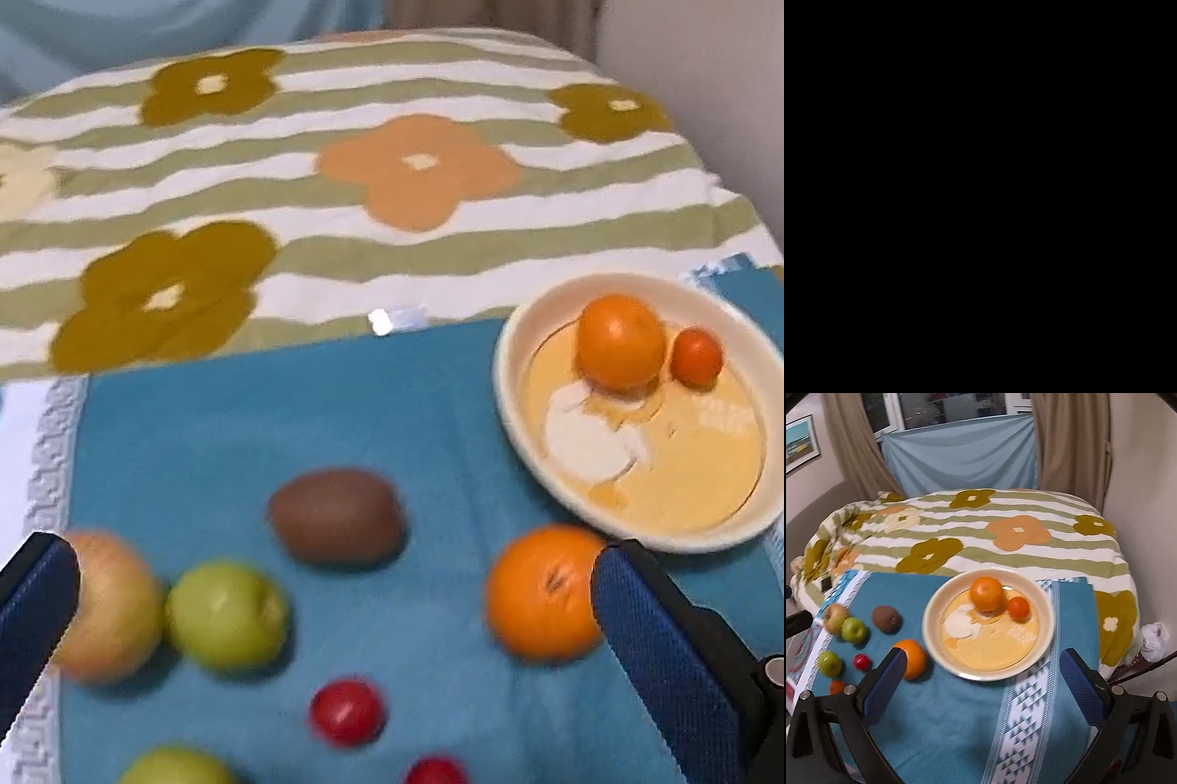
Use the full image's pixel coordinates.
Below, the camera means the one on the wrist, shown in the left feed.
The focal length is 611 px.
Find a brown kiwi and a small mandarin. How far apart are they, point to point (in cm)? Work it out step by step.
Brown kiwi: at (335, 515), depth ≈ 27.7 cm
Small mandarin: at (696, 357), depth ≈ 32.6 cm
Gap in the image plane ≈ 23.2 cm
Depth gap = 32.6 - 27.7 = 4.9 cm
Distance = √(gap in the image plane² + depth gap²) = √(23.2² + 4.9²) = 23.7 cm
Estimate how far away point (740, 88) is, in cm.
84.1
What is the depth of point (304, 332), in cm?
63.7
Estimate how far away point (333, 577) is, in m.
0.290
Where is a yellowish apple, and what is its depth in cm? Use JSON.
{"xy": [116, 619], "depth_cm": 22.6}
